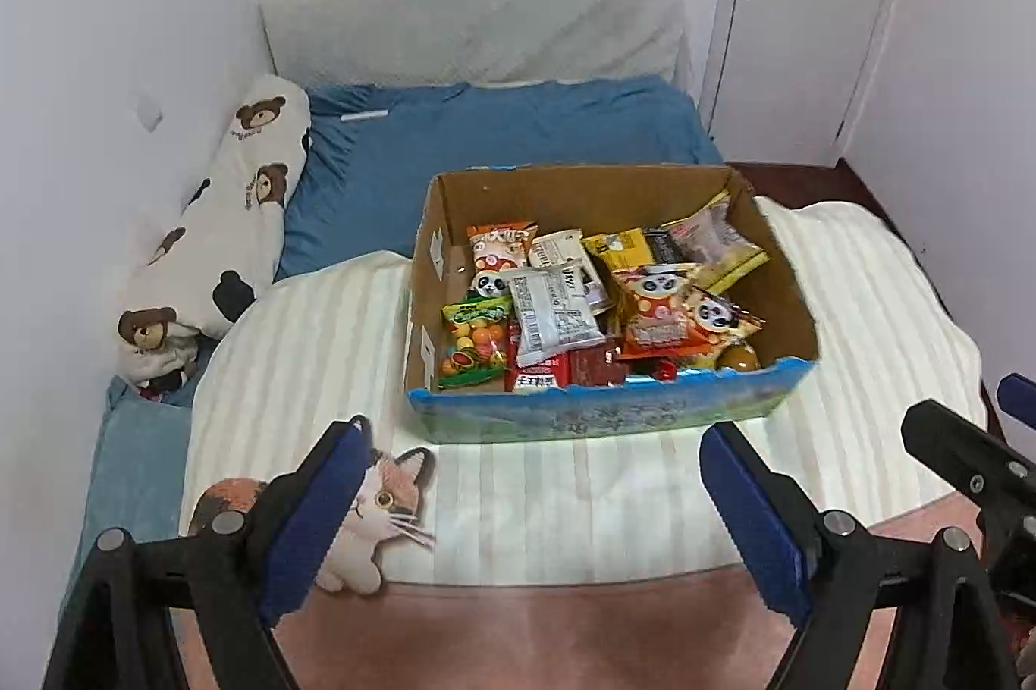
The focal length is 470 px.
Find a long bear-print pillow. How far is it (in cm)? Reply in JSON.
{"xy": [224, 229], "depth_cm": 92.9}
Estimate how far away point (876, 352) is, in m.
0.401
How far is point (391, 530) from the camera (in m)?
0.334
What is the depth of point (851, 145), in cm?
186.0
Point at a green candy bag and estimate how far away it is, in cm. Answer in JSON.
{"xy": [475, 346], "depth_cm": 42.1}
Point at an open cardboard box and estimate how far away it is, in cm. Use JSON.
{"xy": [607, 416], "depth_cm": 35.2}
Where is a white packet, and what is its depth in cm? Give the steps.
Position in the image: (550, 312)
Edge pixels: (536, 267), (562, 353)
Size in the image = √((562 − 536)² + (353 − 267)²) = 90 px
Physical size ≈ 8.5 cm
Distance from the camera = focal length × physical size / size in the image = 470 × 8.5 / 90 = 44.4 cm
